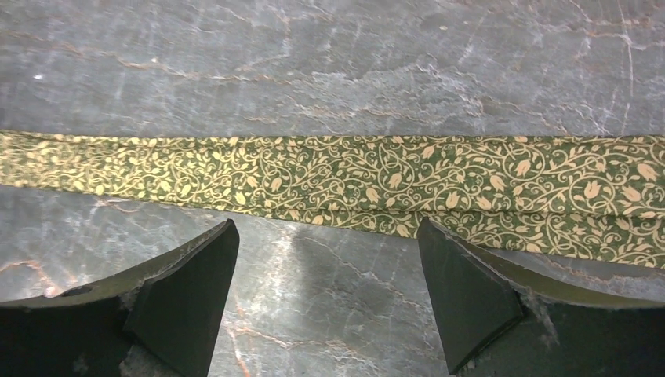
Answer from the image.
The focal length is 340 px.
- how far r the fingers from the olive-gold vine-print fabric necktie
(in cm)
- 10.1 centimetres.
